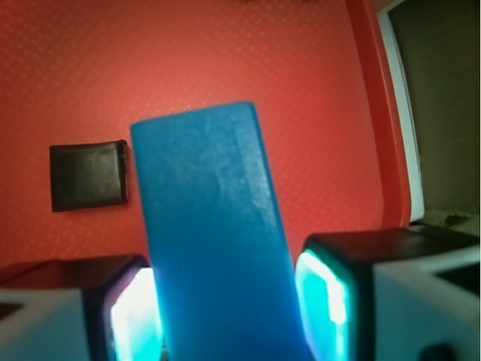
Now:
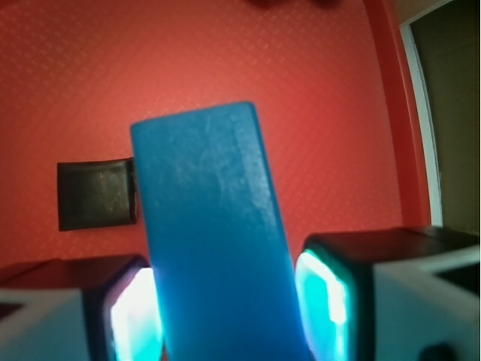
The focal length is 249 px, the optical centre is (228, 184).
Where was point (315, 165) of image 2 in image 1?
[298, 148]
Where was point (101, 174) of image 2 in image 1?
[92, 156]
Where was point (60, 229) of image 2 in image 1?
[53, 211]
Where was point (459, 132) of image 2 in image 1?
[437, 115]
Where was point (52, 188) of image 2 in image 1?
[45, 172]
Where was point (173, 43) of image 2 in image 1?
[160, 32]
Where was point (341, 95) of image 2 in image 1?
[322, 81]
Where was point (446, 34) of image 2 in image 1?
[423, 22]
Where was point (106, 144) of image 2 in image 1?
[96, 129]
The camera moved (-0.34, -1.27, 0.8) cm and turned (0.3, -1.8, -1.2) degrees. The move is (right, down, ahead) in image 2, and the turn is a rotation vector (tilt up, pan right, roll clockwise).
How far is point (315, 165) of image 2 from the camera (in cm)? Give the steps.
Same point in image 1: (298, 148)
Lens distortion: small
Corrected for the turn = (298, 148) rotated by (-0.3, 1.8, 1.2) degrees = (307, 151)
Shift in y = 151 - 165 = -14 px
Pixels from centre = 151 - 184 = -33 px
Depth = (focal length × move down - pixels from centre × move ahead) / shift = (249 × (-1.27) - (-33) × 0.8) / (-14) = (-316.23 - (-26.4)) / (-14) = -289.83 / (-14) = 20.7 cm
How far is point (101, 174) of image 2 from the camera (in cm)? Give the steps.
Same point in image 1: (92, 156)
Lens distortion: small
Corrected for the turn = (92, 156) rotated by (-0.3, 1.8, 1.2) degrees = (103, 155)
Shift in y = 155 - 174 = -19 px
Pixels from centre = 155 - 184 = -29 px
Depth = (focal length × move down - pixels from centre × move ahead) / shift = (249 × (-1.27) - (-29) × 0.8) / (-19) = (-316.23 - (-23.2)) / (-19) = -293.03 / (-19) = 15.4 cm
